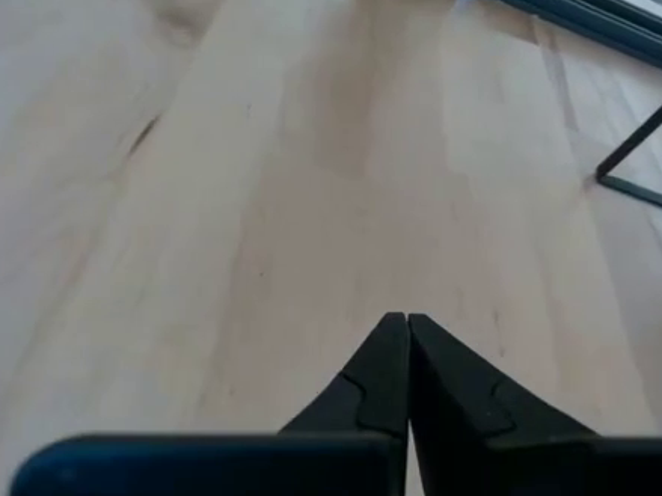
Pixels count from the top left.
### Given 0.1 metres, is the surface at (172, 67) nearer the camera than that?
No.

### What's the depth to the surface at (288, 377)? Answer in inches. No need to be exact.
7 inches.

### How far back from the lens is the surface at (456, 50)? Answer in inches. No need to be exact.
13 inches.

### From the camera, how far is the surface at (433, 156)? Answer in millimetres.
264 millimetres.

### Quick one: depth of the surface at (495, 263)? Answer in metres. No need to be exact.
0.23 metres.

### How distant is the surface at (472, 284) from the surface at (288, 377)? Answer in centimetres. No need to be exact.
10 centimetres.

